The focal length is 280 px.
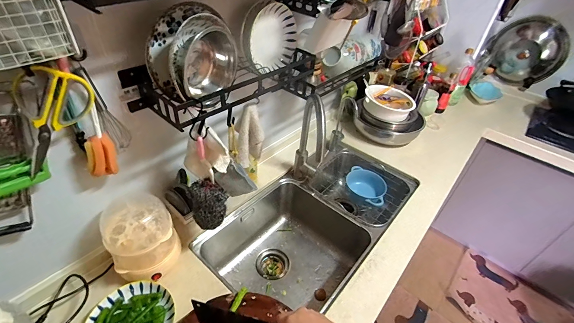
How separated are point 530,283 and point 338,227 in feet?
4.708

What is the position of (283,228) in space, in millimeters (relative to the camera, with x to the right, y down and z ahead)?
(-12, 256, 1088)

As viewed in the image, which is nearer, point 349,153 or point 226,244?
point 226,244

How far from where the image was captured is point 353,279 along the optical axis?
0.713 meters

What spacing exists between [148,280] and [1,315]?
9.83 inches

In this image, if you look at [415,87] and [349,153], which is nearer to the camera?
[349,153]

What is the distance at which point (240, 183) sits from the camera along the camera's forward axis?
752 mm

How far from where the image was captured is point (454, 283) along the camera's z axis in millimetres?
1601

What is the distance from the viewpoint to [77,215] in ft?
2.579

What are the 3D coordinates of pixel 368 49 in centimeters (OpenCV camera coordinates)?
(29.5, -40.9, 102.1)

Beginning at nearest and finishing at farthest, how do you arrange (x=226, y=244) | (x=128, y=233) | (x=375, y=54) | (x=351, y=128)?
(x=128, y=233)
(x=226, y=244)
(x=375, y=54)
(x=351, y=128)

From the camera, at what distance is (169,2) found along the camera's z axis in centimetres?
62.0

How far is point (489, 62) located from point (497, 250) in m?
1.070

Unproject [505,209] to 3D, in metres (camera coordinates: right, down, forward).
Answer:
(1.171, 0.257, 1.507)

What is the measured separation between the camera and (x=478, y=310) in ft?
4.788

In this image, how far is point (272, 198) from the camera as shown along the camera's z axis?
1.076m

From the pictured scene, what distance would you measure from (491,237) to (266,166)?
1453mm

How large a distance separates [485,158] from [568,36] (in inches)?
30.37

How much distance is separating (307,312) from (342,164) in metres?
0.772

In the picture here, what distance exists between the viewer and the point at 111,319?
593 millimetres

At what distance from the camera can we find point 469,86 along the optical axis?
160.9 cm

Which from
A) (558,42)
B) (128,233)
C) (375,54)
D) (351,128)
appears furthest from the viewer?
(558,42)

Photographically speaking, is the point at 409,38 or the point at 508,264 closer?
the point at 409,38
